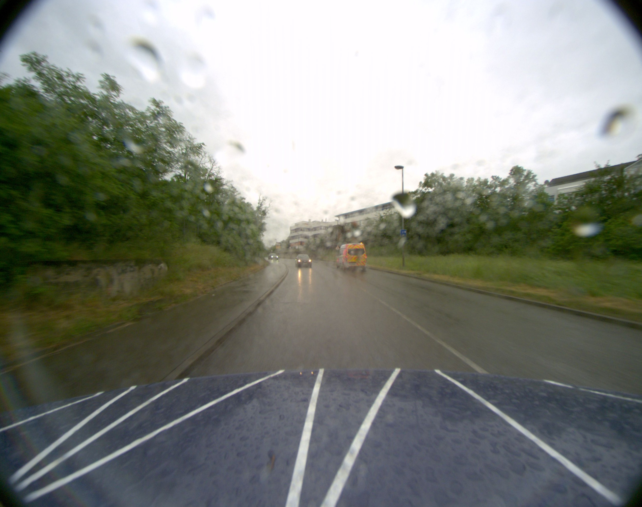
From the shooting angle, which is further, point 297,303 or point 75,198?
point 297,303

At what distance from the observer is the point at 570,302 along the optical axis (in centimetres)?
574

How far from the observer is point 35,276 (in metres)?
4.29

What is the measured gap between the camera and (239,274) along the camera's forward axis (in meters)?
13.6

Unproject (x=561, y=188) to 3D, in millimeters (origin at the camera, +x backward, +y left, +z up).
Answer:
(-38077, -40444, 11340)

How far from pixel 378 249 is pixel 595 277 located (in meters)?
30.9

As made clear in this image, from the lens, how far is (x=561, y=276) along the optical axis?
8.36 meters

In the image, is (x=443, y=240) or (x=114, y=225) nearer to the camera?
(x=114, y=225)

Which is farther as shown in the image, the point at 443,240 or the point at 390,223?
the point at 390,223

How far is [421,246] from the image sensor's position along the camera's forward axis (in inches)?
1089

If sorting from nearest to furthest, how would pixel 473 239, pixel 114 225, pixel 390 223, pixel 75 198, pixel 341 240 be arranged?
1. pixel 75 198
2. pixel 114 225
3. pixel 473 239
4. pixel 390 223
5. pixel 341 240

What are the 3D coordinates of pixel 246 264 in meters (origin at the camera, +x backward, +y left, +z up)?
(-17.48, 5.87, -0.67)

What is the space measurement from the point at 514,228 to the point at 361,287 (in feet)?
65.7

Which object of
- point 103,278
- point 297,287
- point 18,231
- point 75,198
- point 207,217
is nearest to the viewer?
point 18,231

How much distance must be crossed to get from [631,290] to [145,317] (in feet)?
38.9

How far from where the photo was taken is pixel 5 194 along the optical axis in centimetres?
427

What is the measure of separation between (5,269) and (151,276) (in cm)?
328

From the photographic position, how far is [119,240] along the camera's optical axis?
300 inches

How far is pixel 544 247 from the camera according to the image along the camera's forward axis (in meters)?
18.4

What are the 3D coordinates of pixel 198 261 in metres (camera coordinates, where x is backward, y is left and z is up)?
(-10.72, 5.90, -0.27)

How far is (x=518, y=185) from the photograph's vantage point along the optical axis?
29.0 m

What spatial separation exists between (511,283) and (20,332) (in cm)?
1234

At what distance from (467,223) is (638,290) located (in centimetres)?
2028
